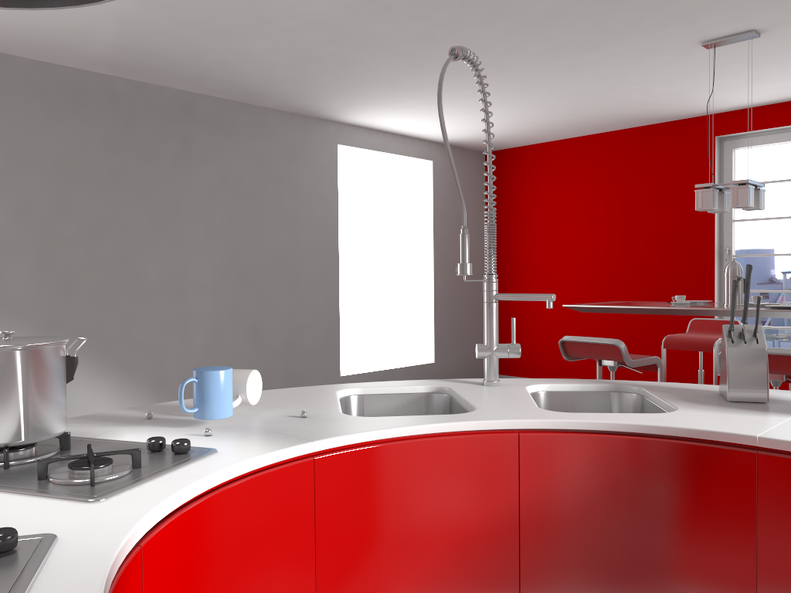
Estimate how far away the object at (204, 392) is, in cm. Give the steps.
Edge pixels: (178, 392), (232, 392)
Real size: about 11.1 cm
Apparent size = 232 - 178 = 54 px
Focal length: about 690 px
Distance from the camera = focal length * real size / apparent size = 690 * 11.1 / 54 = 141.8 cm
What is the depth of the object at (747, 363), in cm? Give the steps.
Edge pixels: (746, 325), (743, 402)
Real size: about 19.0 cm
Apparent size = sqrt((746 - 743)^2 + (402 - 325)^2) = 77 px
Distance from the camera = focal length * real size / apparent size = 690 * 19.0 / 77 = 170.3 cm
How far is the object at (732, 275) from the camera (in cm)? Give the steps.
Edge pixels: (732, 259), (729, 307)
Real size: about 28.4 cm
Apparent size = sqrt((732 - 729)^2 + (307 - 259)^2) = 48 px
Distance from the camera = focal length * real size / apparent size = 690 * 28.4 / 48 = 408.2 cm
